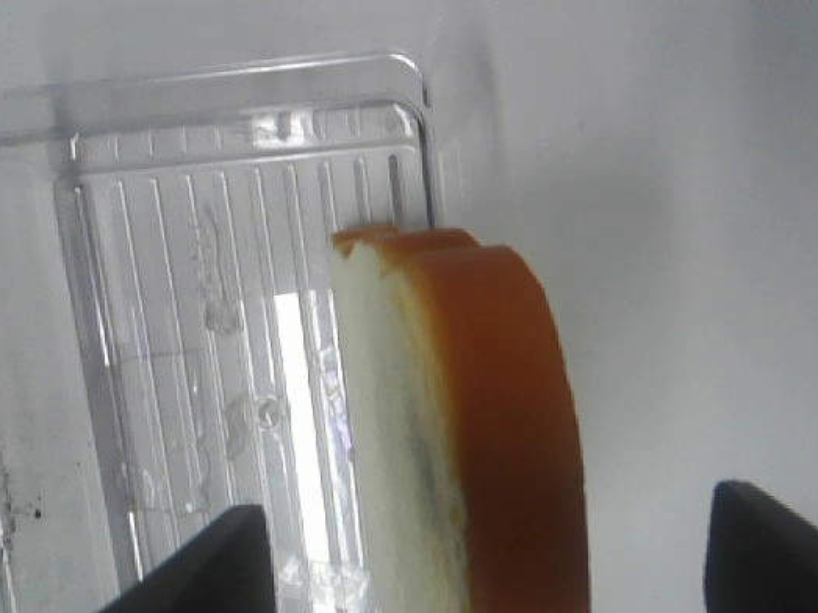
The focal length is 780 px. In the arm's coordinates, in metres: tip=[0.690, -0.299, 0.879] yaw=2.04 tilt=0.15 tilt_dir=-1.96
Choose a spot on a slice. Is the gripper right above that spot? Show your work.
Slice: pixel (462, 410)
Going straight down, the gripper lands at: (475, 549)
Gap right in the image ≈ -0.001 m
Gap up in the image ≈ 0.024 m
Image right, in the arm's axes = (cos(yaw), sin(yaw)) = (cos(2.04), sin(2.04)) = (-0.452, 0.892)
Image up, in the arm's axes = (-sin(yaw), cos(yaw)) = (-0.892, -0.452)
Move = gap right × image right + gap up × image up = -0.001 × (-0.452, 0.892) + 0.024 × (-0.892, -0.452) = (-0.021, -0.012) m
Target = tip + move = (0.690, -0.299) + (-0.021, -0.012) = (0.669, -0.311) m
Length of the move = √((-0.021)² + (-0.012)²) = 0.024 m
Lined up (within 0.02 m)? 0.024 ≥ 0.02, so no
